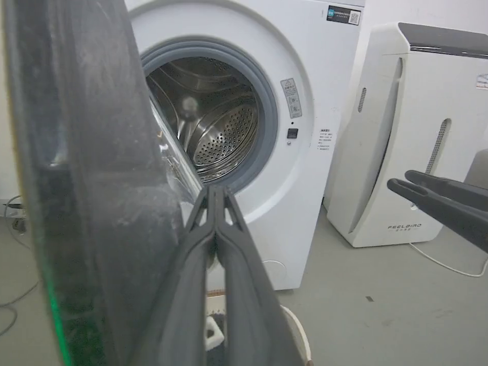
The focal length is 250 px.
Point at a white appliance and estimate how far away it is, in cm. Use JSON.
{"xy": [433, 72], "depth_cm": 65.8}
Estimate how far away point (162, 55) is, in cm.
44.7
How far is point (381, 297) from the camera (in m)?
0.735
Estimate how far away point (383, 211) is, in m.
0.857
